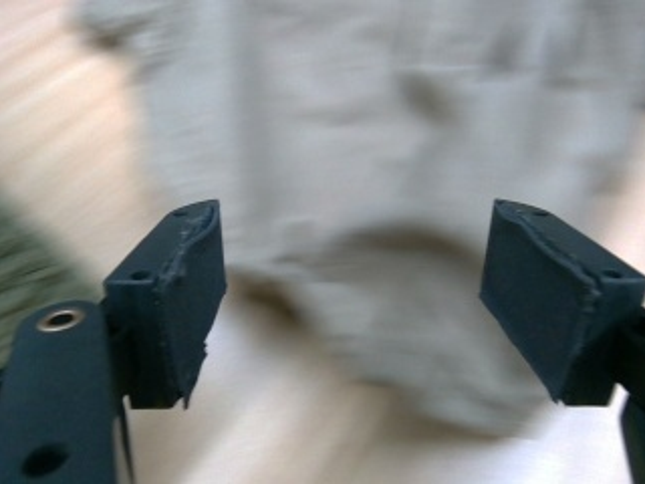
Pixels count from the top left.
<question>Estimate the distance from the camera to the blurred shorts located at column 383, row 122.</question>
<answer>0.250 m</answer>
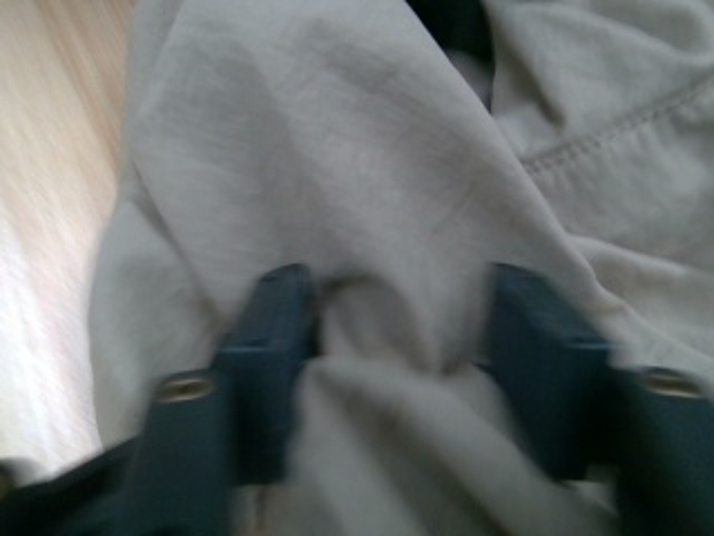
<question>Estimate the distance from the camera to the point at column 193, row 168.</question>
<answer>0.107 m</answer>
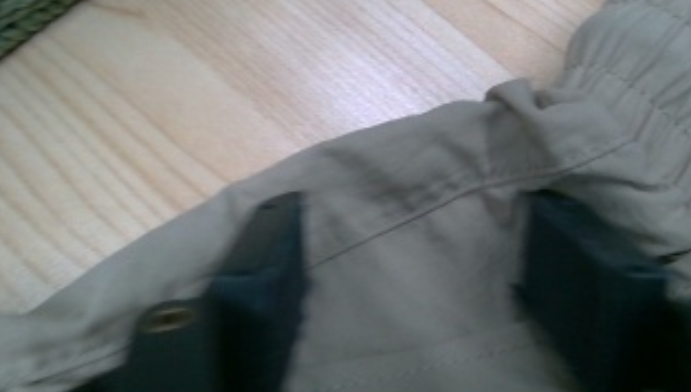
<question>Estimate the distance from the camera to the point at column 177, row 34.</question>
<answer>0.134 m</answer>
